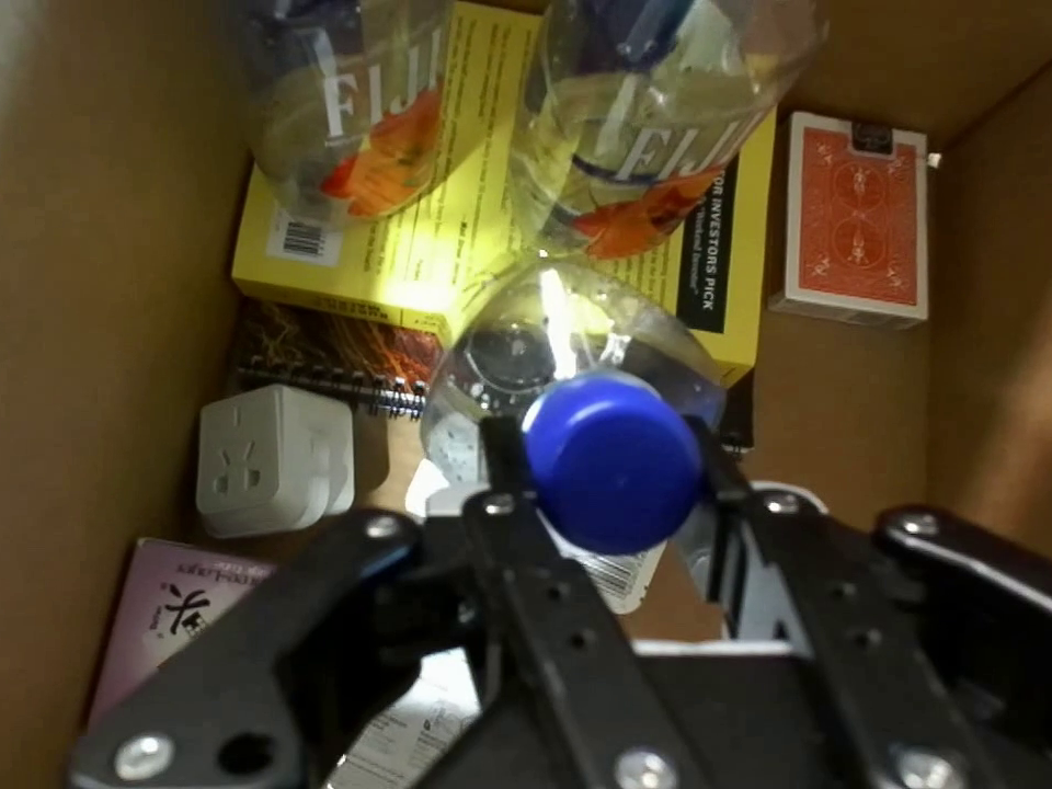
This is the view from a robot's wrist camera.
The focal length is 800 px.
What's the distance to the red card deck from the camera position?
(1) 25.5 inches
(2) 13.7 inches
(3) 87.8 inches
(4) 47.3 inches
-> 2
What's the distance to the purple packet from the camera position?
(1) 10.1 inches
(2) 30.9 inches
(3) 17.7 inches
(4) 5.8 inches
-> 1
What's the distance to the yellow book from the camera position?
(1) 2.8 inches
(2) 1.4 inches
(3) 12.1 inches
(4) 5.9 inches
-> 3
What's the distance to the white adapter from the camera position?
(1) 16.0 inches
(2) 23.8 inches
(3) 7.2 inches
(4) 10.7 inches
-> 4
What would you say the width of the white adapter is?
(1) 1.2 inches
(2) 0.6 inches
(3) 2.2 inches
-> 3
